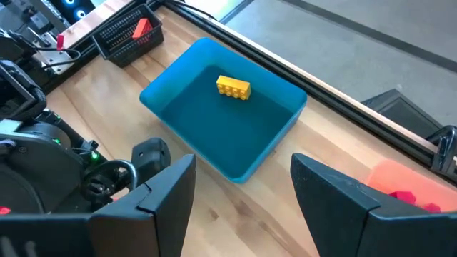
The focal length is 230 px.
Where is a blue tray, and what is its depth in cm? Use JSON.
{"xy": [222, 121], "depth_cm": 45.2}
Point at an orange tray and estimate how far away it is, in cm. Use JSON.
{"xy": [418, 179], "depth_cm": 29.9}
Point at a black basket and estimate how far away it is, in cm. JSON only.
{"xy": [129, 32], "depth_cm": 61.2}
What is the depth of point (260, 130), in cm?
42.8
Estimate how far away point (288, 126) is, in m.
0.370
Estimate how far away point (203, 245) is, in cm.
36.2
